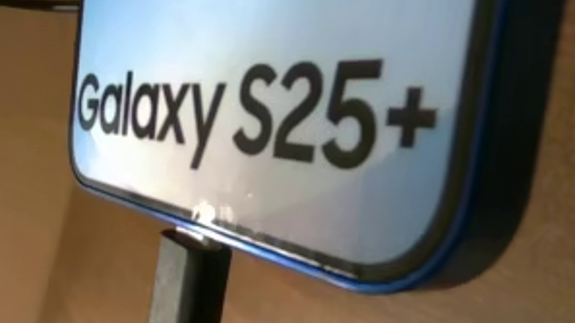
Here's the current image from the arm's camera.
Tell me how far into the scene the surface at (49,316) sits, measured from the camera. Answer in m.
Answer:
Depth: 0.856 m.
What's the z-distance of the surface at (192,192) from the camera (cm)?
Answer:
Somewhere near 7.2 cm.
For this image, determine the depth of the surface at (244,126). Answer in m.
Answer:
Approximately 0.066 m.
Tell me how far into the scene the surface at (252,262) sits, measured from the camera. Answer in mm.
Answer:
About 503 mm.
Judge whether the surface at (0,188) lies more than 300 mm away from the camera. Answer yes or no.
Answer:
yes
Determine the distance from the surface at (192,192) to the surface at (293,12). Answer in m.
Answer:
Approximately 0.023 m.
